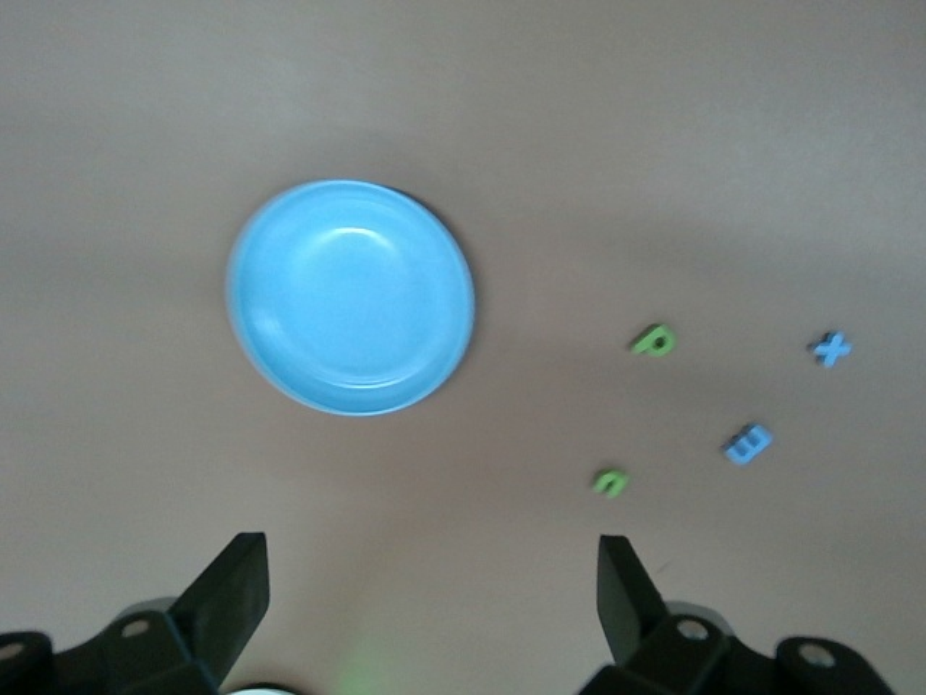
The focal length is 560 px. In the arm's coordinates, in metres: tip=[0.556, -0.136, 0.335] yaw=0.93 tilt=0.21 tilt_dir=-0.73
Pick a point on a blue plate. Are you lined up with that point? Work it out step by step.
Blue plate: at (352, 303)
Where the gripper would land: (462, 311)
Gap right in the image ≈ -0.095 m
Gap up in the image ≈ 0.007 m
Image right, in the arm's axes = (cos(yaw), sin(yaw)) = (cos(0.93), sin(0.93)) = (0.598, 0.802)
Image up, in the arm's axes = (-sin(yaw), cos(yaw)) = (-0.802, 0.598)
Move = gap right · image right + gap up · image up = -0.095 · (0.598, 0.802) + 0.007 · (-0.802, 0.598) = (-0.062, -0.072) m
Goal = tip + move = (0.556, -0.136) + (-0.062, -0.072) = (0.494, -0.208) m
Distance to move = √((-0.062)² + (-0.072)²) = 0.095 m
Lined up (within 0.02 m)? 0.095 ≥ 0.02, so no
